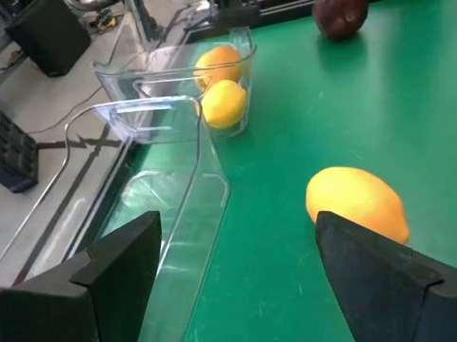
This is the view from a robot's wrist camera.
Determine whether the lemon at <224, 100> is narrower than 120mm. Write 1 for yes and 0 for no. 1
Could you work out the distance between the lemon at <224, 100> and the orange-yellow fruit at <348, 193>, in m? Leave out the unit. 0.188
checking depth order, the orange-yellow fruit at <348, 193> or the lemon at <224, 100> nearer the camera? orange-yellow fruit
